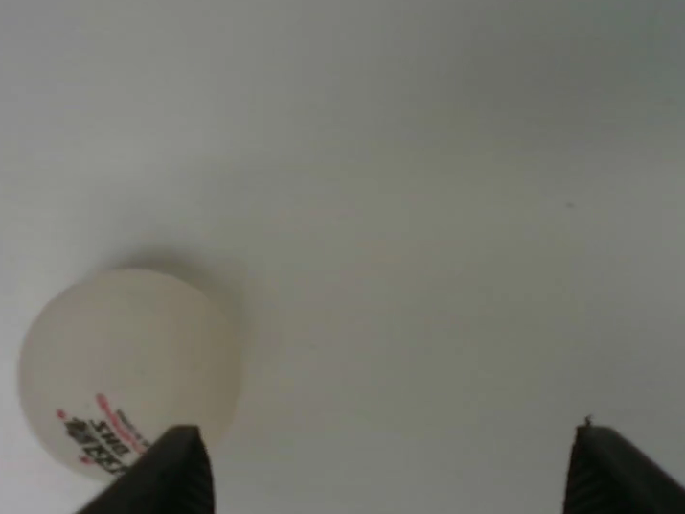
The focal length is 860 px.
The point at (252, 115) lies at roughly 195 millimetres from the camera.
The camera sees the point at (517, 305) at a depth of 201 millimetres.
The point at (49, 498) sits 187 millimetres from the camera.
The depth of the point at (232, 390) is 192 millimetres.
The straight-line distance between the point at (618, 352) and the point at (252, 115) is 102 millimetres.
